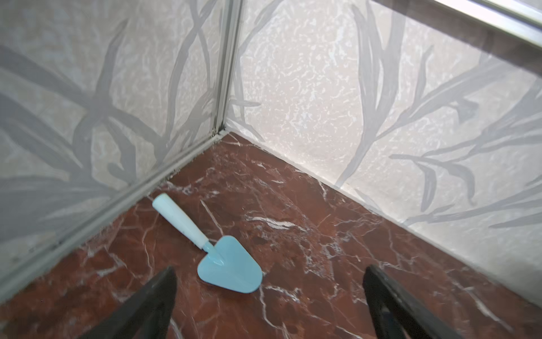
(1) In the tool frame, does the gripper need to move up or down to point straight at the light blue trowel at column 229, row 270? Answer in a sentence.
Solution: For pointing at the light blue trowel at column 229, row 270, the required vertical shift in the end effector's frame is down.
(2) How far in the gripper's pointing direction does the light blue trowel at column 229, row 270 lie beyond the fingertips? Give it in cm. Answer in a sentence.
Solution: Along the gripper's pointing direction, the light blue trowel at column 229, row 270 lies ahead of the fingertips by 12.8 centimetres.
